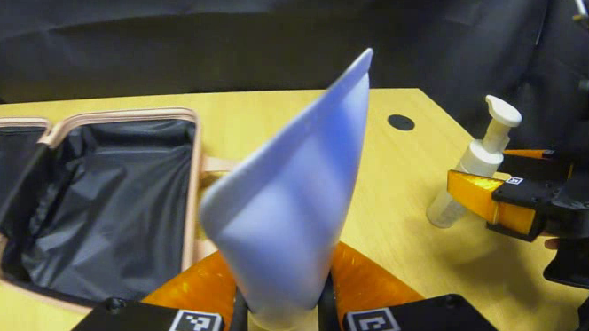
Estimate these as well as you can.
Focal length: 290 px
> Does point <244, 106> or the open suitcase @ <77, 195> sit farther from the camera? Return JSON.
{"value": "point <244, 106>"}
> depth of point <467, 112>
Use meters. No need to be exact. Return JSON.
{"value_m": 0.64}
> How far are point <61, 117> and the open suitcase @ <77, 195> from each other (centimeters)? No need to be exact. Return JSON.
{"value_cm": 24}
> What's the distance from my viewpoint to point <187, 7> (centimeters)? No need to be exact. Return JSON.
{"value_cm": 35}
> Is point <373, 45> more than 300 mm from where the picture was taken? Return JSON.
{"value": true}
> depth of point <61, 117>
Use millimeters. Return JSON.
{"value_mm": 384}
